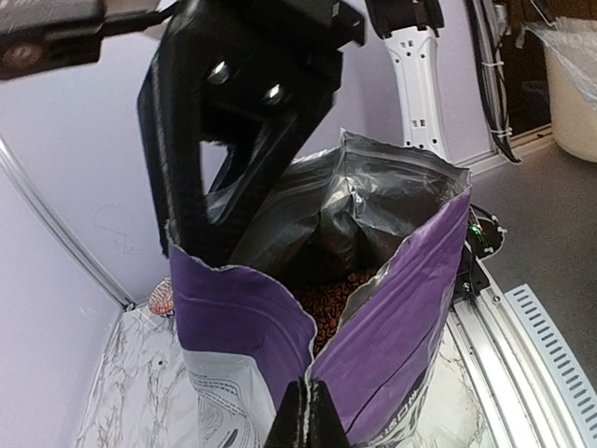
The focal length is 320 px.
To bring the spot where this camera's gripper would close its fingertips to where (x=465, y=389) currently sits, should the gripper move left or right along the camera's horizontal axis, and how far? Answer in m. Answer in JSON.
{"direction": "right", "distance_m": 0.180}

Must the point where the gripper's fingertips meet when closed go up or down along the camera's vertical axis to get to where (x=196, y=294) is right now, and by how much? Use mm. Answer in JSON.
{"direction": "up", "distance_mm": 32}

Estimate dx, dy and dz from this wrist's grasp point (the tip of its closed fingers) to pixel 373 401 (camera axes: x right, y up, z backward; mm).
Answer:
(27, -17, -21)

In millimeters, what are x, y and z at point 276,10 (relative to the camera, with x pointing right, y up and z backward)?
(-9, 73, -88)

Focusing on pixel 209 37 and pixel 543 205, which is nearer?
pixel 209 37

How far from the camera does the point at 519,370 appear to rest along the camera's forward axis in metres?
0.28

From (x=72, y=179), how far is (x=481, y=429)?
840 mm

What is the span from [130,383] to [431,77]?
2.349 ft

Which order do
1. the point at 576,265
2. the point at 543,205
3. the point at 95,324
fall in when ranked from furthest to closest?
the point at 95,324
the point at 543,205
the point at 576,265

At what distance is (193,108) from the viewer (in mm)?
85

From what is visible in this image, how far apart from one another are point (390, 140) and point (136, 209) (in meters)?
0.56

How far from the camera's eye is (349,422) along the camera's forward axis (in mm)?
105

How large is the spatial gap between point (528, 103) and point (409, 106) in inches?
89.70

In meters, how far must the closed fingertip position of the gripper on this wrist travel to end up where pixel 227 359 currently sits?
0.04

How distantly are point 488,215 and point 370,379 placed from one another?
46.2 centimetres

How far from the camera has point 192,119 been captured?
8.6 centimetres

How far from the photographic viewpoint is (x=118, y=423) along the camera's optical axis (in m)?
0.43

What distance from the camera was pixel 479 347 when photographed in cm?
32.3

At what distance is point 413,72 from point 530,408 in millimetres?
408

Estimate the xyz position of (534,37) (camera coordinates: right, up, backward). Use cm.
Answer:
(42.5, 35.6, -40.0)

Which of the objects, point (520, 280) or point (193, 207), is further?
point (520, 280)

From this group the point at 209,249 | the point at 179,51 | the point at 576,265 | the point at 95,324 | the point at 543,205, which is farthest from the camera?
the point at 95,324

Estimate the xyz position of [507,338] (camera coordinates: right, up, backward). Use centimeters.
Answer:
(24.7, -13.1, -31.2)

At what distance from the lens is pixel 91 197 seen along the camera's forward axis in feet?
1.96

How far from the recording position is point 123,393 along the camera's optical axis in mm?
489

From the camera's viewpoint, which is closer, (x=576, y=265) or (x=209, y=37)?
(x=209, y=37)

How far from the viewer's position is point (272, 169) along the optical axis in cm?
10.7
